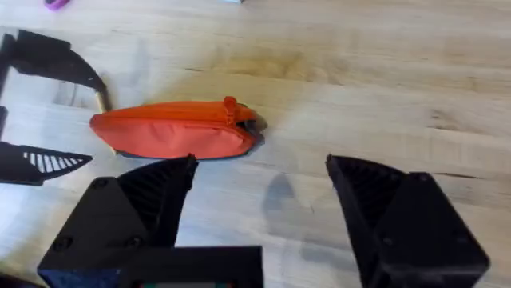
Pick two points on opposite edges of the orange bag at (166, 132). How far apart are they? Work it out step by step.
True size ≈ 21.8 cm
Edge pixels: (102, 139), (254, 124)
Size in pixels = sqrt((254 - 102)^2 + (139 - 124)^2) = 153 px
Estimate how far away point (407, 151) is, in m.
0.392
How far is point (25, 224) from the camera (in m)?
0.489
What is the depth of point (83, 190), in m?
0.478
